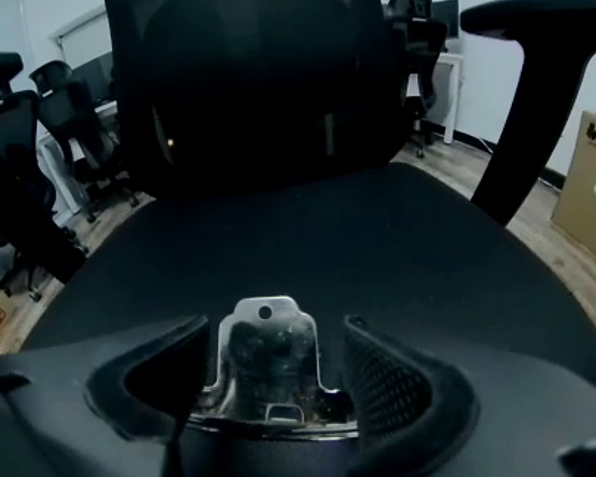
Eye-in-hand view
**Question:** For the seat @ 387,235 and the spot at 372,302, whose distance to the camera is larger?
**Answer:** The seat @ 387,235

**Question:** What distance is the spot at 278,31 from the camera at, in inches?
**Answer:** Around 8.9 in

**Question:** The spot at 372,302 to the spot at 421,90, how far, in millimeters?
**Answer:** Around 1631 mm

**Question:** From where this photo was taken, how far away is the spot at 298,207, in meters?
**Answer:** Around 0.265 m

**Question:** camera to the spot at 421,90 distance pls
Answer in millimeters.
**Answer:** Around 1198 mm

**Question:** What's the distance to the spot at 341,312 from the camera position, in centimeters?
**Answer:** Around 15.2 cm

